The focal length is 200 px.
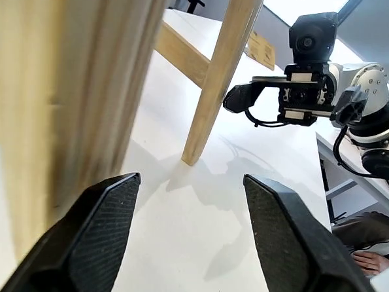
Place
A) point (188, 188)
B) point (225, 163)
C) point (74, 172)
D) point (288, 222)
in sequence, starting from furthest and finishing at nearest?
1. point (225, 163)
2. point (188, 188)
3. point (74, 172)
4. point (288, 222)

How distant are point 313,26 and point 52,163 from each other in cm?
24.8

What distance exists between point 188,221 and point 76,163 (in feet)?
0.511

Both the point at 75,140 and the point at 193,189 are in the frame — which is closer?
the point at 75,140

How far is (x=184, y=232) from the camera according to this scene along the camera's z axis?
0.200m

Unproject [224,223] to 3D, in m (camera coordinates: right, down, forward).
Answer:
(0.038, 0.095, 0.235)

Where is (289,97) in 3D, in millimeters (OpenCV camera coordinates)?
(119, -59, 252)

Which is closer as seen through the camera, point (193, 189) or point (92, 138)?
point (92, 138)

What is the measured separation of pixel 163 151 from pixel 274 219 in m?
0.213

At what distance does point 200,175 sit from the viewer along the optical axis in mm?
273

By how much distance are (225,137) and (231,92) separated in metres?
0.148

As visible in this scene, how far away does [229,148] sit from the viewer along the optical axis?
357mm

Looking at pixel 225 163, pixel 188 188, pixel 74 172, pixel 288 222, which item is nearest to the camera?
pixel 288 222

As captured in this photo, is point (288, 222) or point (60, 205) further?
point (60, 205)

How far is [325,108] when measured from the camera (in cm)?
23.2

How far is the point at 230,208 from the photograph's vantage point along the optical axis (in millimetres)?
256

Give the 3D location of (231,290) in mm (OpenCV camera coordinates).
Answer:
(36, 140, 182)

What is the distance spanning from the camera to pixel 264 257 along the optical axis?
0.244 ft

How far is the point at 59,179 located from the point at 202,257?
0.161m

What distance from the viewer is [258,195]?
83 mm

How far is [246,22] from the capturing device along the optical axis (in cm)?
17.1

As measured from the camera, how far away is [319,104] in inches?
9.25

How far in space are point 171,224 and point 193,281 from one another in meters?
0.056
